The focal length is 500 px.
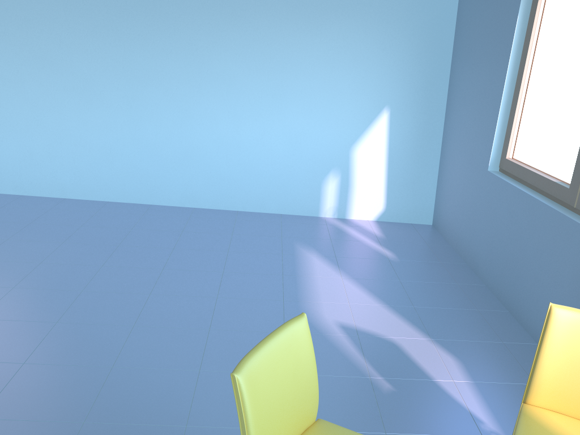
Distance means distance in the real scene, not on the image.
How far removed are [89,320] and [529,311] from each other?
237 cm

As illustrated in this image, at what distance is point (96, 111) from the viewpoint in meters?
4.26

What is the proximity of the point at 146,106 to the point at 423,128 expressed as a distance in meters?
2.37

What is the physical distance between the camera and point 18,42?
162 inches

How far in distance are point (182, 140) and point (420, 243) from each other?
85.8 inches

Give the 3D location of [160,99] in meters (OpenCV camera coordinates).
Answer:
(-1.09, -0.99, 4.22)

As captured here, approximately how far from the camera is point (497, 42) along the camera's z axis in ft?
11.1

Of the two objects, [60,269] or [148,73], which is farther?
[148,73]

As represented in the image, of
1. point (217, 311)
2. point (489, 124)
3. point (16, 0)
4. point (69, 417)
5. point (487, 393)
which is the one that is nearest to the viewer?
point (69, 417)

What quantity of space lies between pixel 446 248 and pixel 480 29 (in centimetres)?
165

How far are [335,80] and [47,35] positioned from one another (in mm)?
2377

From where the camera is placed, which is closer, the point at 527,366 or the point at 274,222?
the point at 527,366

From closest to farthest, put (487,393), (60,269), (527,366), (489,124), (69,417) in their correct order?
(69,417), (487,393), (527,366), (60,269), (489,124)

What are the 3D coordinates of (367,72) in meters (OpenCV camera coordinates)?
(0.66, -1.22, 4.23)

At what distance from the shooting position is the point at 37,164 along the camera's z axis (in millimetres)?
4426

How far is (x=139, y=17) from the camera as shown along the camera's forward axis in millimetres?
4085

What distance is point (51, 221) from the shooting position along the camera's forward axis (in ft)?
12.9

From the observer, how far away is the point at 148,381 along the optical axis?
2.17m

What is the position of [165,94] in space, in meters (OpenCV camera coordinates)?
(-1.04, -1.03, 4.21)

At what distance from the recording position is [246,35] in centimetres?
414

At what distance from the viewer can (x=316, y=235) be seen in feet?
13.3

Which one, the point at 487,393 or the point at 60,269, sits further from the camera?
the point at 60,269

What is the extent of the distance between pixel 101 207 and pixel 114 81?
1070 millimetres
